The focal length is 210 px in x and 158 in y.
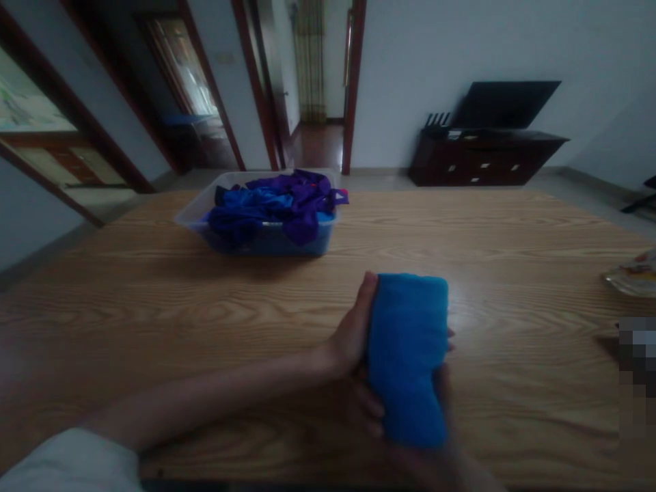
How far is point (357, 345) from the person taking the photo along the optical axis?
0.649 ft

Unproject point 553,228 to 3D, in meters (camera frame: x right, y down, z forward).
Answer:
(0.605, -0.062, 0.576)

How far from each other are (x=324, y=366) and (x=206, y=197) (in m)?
0.48

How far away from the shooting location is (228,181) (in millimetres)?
538

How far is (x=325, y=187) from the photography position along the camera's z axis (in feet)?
1.63

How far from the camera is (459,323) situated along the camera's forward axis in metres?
0.35

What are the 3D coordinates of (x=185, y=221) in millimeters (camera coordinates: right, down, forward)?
(-261, -59, 377)

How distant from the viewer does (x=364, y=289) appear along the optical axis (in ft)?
0.71

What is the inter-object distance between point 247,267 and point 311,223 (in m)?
0.21

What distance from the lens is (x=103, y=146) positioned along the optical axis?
1839mm

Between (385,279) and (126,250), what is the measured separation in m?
0.59

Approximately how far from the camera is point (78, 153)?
202.8 cm

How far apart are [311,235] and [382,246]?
220 millimetres

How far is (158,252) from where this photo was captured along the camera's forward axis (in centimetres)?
47.0

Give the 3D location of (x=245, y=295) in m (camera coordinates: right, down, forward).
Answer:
(-0.155, 0.124, 0.394)

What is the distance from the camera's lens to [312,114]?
4.89m

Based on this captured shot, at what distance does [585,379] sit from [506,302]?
0.14 m
